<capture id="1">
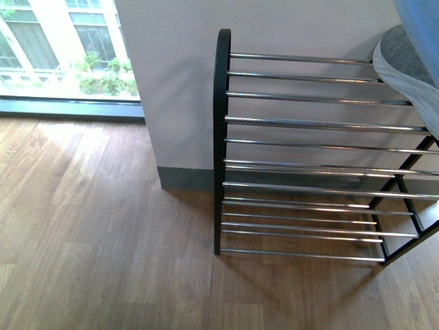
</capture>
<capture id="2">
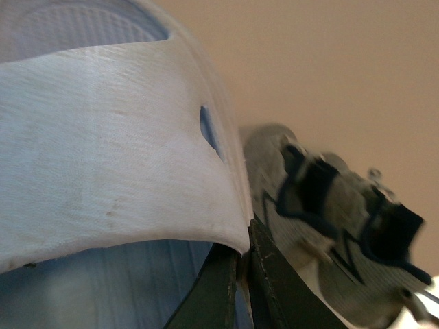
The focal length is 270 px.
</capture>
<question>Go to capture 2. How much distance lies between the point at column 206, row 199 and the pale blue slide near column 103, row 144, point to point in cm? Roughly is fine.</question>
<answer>Around 3 cm.</answer>
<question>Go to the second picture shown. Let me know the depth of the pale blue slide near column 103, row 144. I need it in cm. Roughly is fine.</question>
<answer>Around 7 cm.</answer>
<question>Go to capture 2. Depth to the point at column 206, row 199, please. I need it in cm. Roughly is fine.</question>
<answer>Around 7 cm.</answer>
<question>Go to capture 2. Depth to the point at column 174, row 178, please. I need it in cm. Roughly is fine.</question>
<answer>Around 7 cm.</answer>
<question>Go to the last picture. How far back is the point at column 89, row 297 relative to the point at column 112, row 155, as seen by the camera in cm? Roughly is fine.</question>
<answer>Around 6 cm.</answer>
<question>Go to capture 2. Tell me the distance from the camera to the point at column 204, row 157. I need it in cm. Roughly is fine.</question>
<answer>Around 8 cm.</answer>
